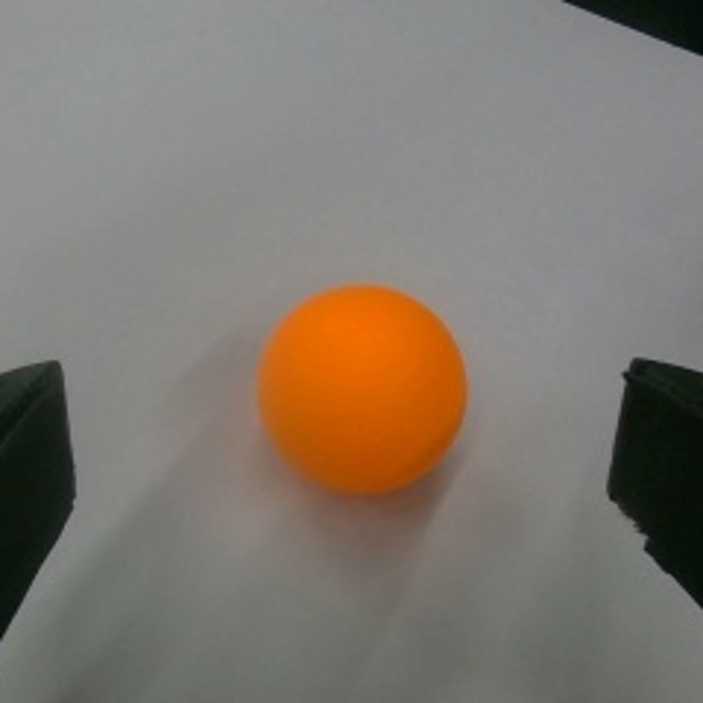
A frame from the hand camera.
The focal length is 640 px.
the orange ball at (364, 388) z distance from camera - 10.7 cm
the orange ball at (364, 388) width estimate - 3.8 cm
